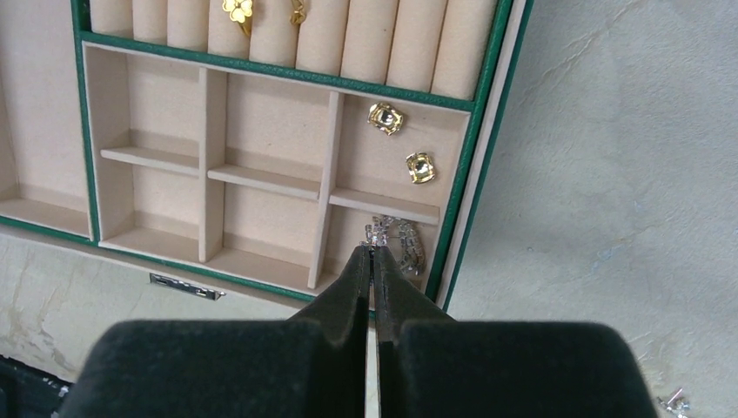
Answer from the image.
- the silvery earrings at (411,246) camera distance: 15 cm
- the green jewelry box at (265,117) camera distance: 15 cm
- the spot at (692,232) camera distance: 18 cm
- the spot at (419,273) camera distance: 16 cm
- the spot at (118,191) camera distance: 16 cm
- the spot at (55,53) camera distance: 16 cm
